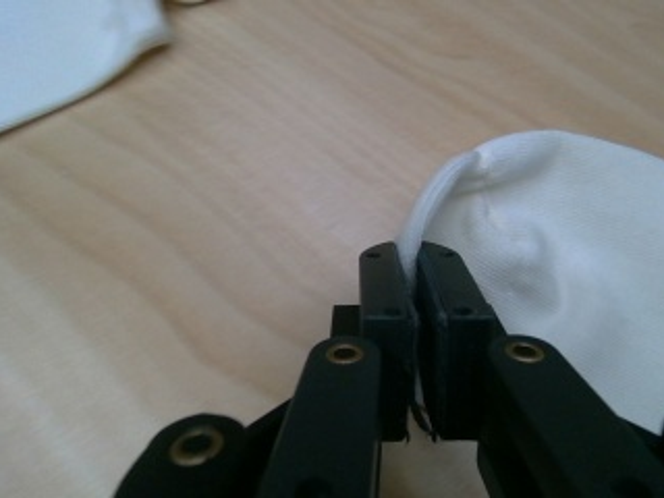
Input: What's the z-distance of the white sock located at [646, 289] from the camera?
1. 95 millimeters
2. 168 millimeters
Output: 1.
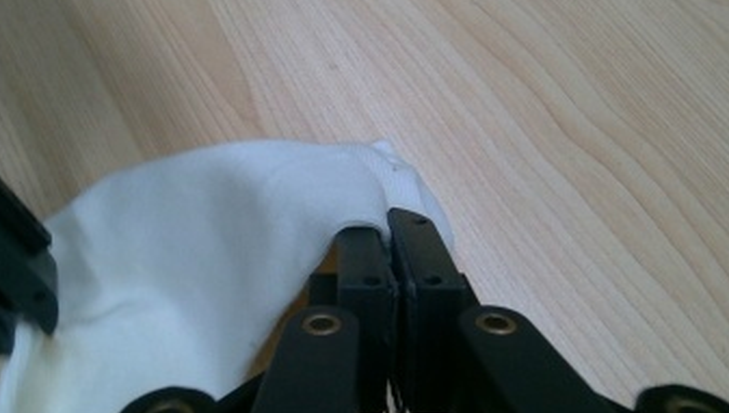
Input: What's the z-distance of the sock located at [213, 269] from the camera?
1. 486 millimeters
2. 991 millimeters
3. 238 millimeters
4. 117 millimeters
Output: 4.
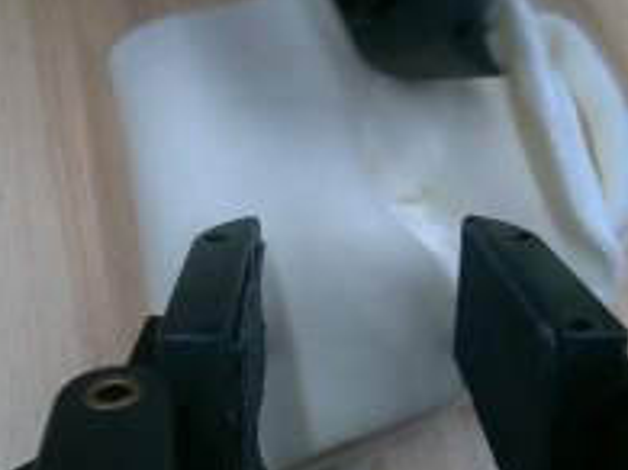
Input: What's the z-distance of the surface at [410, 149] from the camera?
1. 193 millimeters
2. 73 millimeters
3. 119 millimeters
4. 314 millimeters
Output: 3.
